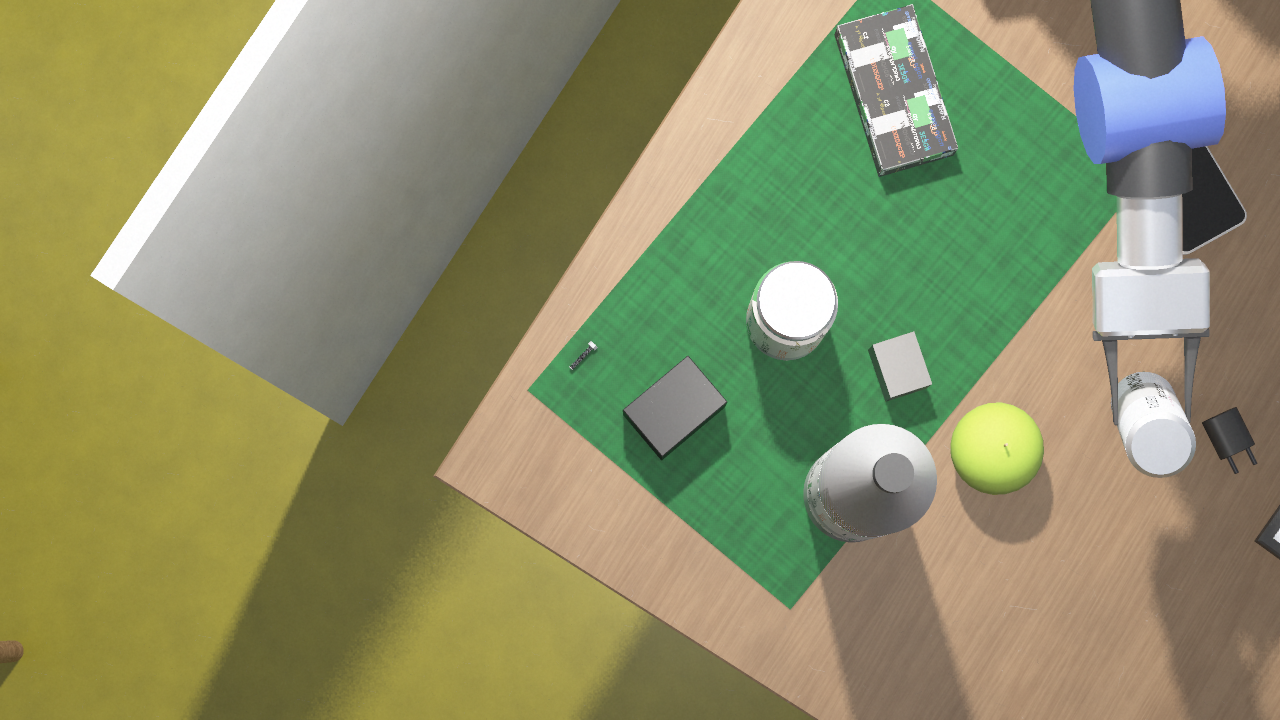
depth to the box at (x=674, y=407)	1.79 metres
the block at (x=899, y=366) camera distance	1.81 metres
depth to the spot at (x=1216, y=81)	1.51 metres
distance camera to the jar at (x=791, y=310)	1.72 metres
depth excess of the spot at (x=92, y=235) over the spot at (x=916, y=374)	0.87 metres
sensor-to-can at (x=1153, y=425) distance	1.55 metres
